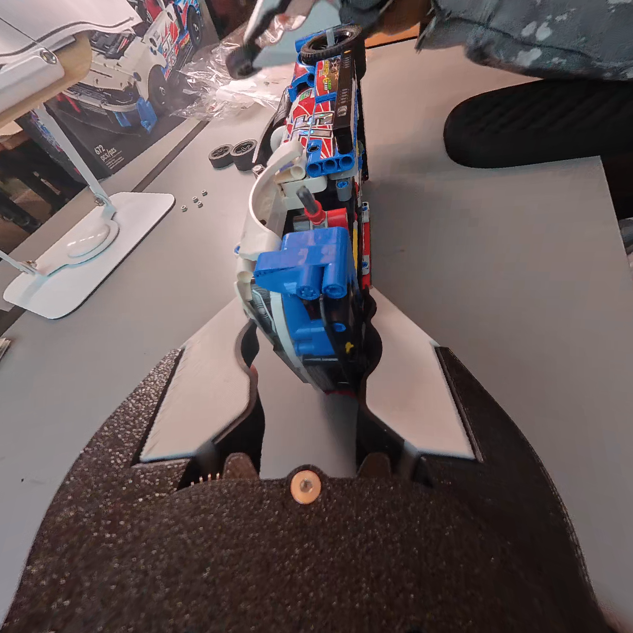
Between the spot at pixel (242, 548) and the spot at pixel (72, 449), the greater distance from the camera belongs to the spot at pixel (72, 449).
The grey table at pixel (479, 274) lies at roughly 205 millimetres from the camera.
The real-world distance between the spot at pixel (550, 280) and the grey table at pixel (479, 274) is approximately 43 millimetres.
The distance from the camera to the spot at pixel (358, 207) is 186 millimetres.
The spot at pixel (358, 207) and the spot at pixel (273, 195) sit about 88 millimetres from each other.
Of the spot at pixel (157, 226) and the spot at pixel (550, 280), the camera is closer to the spot at pixel (550, 280).
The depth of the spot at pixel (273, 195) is 117 millimetres.
